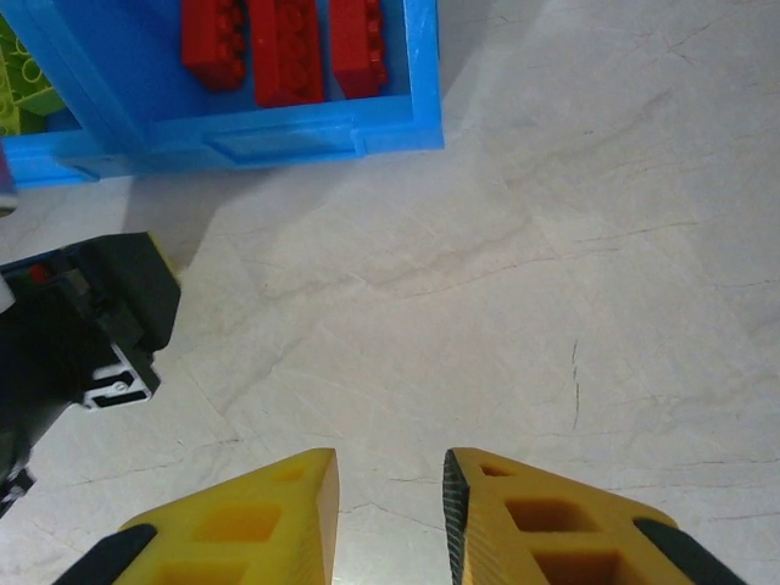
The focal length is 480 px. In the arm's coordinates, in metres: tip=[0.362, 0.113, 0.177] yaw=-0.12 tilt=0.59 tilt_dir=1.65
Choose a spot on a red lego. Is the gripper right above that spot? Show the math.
Red lego: at (356, 18)
Spot straight below the gripper: (432, 397)
Gap right in the picture ~ -0.030 m
Gap up in the picture ~ 0.192 m
Picture right, in the arm's axes = (cos(yaw), sin(yaw)) = (cos(-0.12), sin(-0.12)) = (0.993, -0.120)
Picture up, in the arm's axes = (-sin(yaw), cos(yaw)) = (0.120, 0.993)
Move = gap right * picture right + gap up * picture up = -0.030 * (0.993, -0.120) + 0.192 * (0.120, 0.993) = (-0.007, 0.194) m
New position = tip + move = (0.362, 0.113) + (-0.007, 0.194) = (0.355, 0.307) m
Length of the move = sqrt((-0.007)**2 + 0.194**2) = 0.194 m
Lined up (within 0.02 m)? 0.194 >= 0.02, so no
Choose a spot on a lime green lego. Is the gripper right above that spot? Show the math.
Lime green lego: at (33, 92)
Spot straight below the gripper: (432, 397)
Gap right in the picture ~ -0.218 m
Gap up in the picture ~ 0.173 m
Picture right, in the arm's axes = (cos(yaw), sin(yaw)) = (cos(-0.12), sin(-0.12)) = (0.993, -0.120)
Picture up, in the arm's axes = (-sin(yaw), cos(yaw)) = (0.120, 0.993)
Move = gap right * picture right + gap up * picture up = -0.218 * (0.993, -0.120) + 0.173 * (0.120, 0.993) = (-0.196, 0.198) m
New position = tip + move = (0.362, 0.113) + (-0.196, 0.198) = (0.166, 0.311) m
Length of the move = sqrt((-0.196)**2 + 0.198**2) = 0.279 m
Lined up (within 0.02 m)? 0.279 >= 0.02, so no
